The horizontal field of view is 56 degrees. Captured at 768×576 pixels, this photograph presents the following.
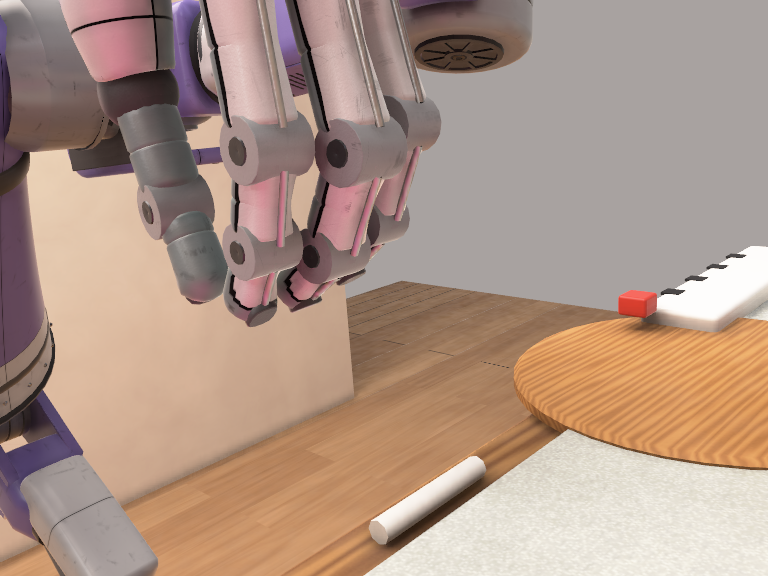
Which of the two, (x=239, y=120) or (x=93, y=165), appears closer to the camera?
(x=239, y=120)

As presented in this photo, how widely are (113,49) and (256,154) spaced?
0.066m

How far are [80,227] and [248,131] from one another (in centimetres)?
175.3

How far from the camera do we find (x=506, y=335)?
10.130 ft

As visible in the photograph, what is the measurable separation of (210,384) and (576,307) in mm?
1950

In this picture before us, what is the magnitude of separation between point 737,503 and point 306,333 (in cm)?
195.5

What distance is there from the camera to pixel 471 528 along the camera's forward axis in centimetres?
43.0

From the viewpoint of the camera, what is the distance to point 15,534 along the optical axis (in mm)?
1727

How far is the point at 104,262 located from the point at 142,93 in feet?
5.673

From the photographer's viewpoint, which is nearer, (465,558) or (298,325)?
(465,558)

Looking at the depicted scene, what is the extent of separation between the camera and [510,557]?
400mm

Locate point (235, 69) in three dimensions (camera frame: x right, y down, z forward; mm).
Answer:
(-32, -47, 157)

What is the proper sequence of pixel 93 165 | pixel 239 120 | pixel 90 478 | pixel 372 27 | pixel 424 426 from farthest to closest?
1. pixel 424 426
2. pixel 90 478
3. pixel 93 165
4. pixel 372 27
5. pixel 239 120

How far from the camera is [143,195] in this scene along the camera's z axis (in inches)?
8.22

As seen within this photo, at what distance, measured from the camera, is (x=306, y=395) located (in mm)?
2366

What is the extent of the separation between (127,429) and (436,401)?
3.322 feet

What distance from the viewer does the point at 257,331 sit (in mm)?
2189

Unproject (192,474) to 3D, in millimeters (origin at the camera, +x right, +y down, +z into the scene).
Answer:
(-547, 532, 2067)

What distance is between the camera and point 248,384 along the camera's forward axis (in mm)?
2187

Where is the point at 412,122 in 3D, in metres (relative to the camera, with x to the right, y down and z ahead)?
(0.007, -0.041, 0.180)

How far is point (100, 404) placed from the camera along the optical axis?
184.7 cm

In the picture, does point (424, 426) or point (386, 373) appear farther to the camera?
point (386, 373)

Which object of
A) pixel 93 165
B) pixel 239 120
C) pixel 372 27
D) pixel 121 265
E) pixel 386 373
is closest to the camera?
pixel 239 120
